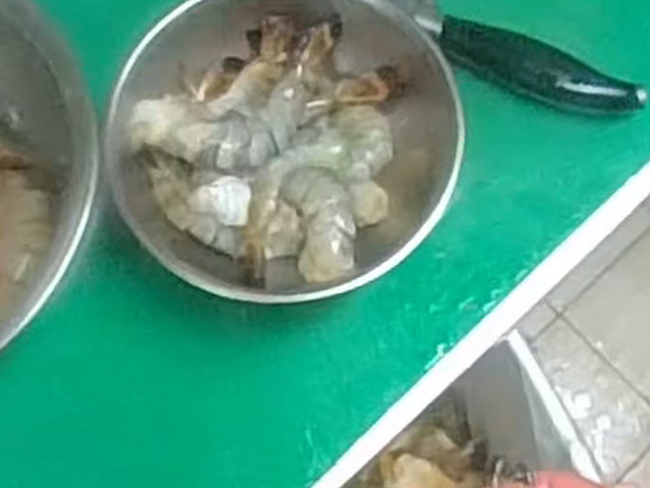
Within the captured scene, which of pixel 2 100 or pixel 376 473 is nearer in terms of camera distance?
pixel 2 100

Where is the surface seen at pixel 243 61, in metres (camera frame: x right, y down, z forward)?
(-0.044, -0.100, 0.572)

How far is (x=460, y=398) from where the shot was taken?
1.065 m

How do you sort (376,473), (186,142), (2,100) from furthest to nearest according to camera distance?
(376,473) → (2,100) → (186,142)

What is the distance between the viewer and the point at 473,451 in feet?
3.494

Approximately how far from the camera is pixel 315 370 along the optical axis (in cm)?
55.6

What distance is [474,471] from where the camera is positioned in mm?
1069

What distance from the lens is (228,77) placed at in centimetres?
56.5

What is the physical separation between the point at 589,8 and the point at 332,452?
11.56 inches

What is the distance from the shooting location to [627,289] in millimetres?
1455

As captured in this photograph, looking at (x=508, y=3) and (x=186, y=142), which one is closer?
(x=186, y=142)

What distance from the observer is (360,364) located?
554 millimetres

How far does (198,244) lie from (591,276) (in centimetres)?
101.1

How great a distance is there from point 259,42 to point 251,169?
0.266 feet

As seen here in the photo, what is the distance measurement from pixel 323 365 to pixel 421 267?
73mm

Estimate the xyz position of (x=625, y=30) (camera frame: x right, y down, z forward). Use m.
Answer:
(0.174, -0.124, 0.604)

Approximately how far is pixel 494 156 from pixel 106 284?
0.217 metres

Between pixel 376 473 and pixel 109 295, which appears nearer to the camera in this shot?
pixel 109 295

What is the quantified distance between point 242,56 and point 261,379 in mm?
175

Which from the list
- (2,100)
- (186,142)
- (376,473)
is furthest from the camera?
(376,473)

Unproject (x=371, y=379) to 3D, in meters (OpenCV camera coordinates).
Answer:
(0.025, 0.071, 0.553)

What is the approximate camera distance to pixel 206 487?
21.53 inches

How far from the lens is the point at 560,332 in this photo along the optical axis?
1443 mm
